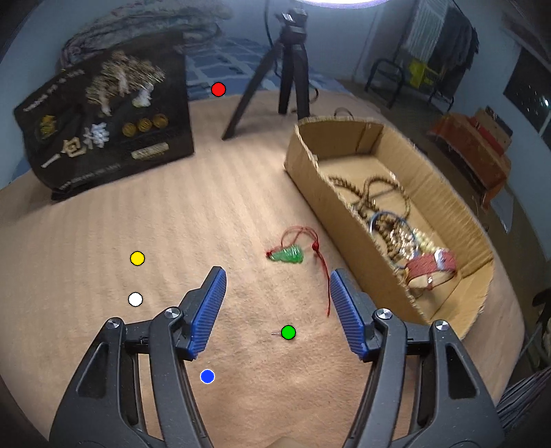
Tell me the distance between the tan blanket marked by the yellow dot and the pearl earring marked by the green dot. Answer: Approximately 15.0 centimeters.
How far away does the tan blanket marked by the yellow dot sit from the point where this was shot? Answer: Approximately 16.7 centimeters.
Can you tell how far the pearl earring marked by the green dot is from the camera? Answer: Approximately 15.1 centimeters.
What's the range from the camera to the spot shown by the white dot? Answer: Approximately 14.5 centimeters.
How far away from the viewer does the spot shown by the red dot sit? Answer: Approximately 41.5 centimeters.
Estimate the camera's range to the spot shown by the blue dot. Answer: Approximately 12.3 centimeters.
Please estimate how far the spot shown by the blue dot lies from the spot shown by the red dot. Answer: Approximately 51.7 centimeters.
